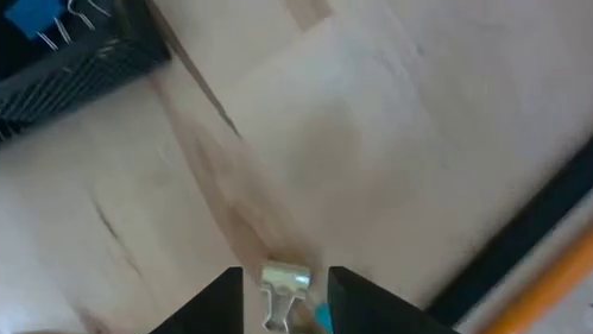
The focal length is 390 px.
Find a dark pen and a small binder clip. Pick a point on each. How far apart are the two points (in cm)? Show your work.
Dark pen: pixel (546, 219), depth ≈ 11.5 cm
Small binder clip: pixel (286, 310), depth ≈ 13.3 cm
Offset in the image plane ≈ 8.3 cm
Depth offset = 13.3 − 11.5 = 1.8 cm
Total distance = √(offset in the image plane² + depth offset²) = √(8.3² + 1.8²) = 8.5 cm
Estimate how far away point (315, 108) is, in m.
0.12
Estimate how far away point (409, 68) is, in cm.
11.6
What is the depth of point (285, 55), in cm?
12.0
